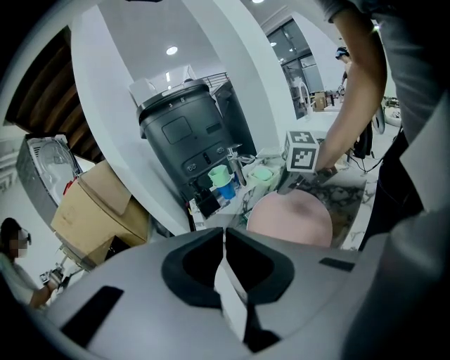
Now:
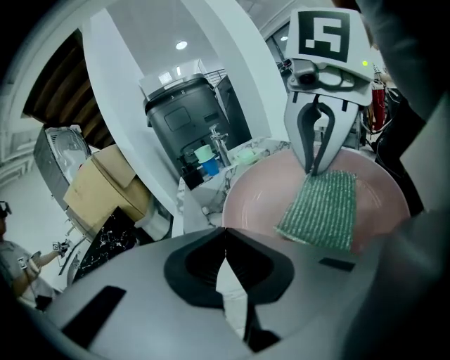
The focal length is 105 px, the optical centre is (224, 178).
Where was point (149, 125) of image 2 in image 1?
[143, 136]
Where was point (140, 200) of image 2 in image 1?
[140, 225]
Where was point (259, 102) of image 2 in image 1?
[269, 114]
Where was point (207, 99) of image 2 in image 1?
[208, 108]
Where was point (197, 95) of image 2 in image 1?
[198, 103]
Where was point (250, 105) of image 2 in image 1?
[257, 117]
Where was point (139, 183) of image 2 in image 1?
[136, 205]
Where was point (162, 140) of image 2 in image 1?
[158, 154]
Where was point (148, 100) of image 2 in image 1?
[143, 108]
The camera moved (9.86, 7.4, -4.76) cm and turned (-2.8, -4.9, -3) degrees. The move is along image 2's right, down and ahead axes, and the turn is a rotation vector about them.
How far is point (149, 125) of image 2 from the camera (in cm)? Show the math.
In image 1: (143, 136)
Lens distortion: too large to triangulate
Estimated depth ≈ 67.8 cm
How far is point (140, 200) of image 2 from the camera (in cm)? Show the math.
In image 1: (140, 225)
Lens distortion: too large to triangulate
Estimated depth ≈ 59.3 cm
